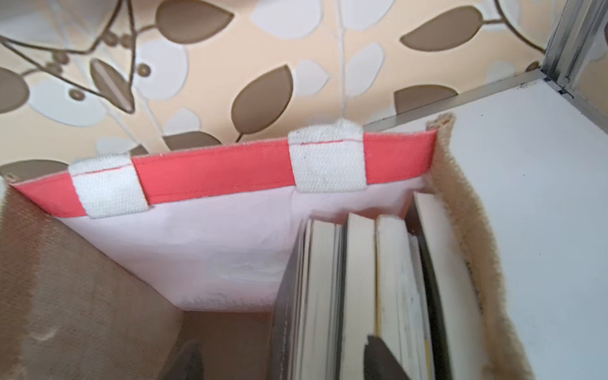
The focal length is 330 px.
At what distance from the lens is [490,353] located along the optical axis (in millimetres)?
127

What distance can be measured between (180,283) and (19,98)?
298 millimetres

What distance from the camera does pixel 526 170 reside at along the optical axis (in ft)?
1.34

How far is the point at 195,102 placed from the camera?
420mm

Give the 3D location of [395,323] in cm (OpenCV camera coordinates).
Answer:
(3.8, 5.2, 14.6)

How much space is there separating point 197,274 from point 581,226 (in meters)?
0.38

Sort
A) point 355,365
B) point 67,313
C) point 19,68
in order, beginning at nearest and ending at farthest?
point 355,365
point 67,313
point 19,68

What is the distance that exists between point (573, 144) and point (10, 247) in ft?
1.77

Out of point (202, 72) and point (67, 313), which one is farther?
point (202, 72)

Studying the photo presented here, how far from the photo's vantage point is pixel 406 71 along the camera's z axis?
0.46 metres

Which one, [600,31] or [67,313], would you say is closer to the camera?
[67,313]

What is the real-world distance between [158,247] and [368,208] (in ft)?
0.50

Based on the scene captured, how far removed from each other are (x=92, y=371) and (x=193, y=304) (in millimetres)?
140

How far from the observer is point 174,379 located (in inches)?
2.96

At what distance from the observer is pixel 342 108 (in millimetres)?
481

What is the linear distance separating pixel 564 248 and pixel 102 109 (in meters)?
0.54

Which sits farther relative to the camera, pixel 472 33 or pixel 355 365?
pixel 472 33

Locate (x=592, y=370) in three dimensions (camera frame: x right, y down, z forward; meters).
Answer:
(0.231, 0.135, 0.296)

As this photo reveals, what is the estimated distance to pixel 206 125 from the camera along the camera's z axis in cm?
44.9

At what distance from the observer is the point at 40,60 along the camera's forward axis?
0.34m

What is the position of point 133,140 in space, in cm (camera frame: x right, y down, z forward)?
(-24.0, -6.5, 43.8)

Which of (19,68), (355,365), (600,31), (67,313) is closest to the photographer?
(355,365)

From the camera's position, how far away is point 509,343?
11.9 centimetres
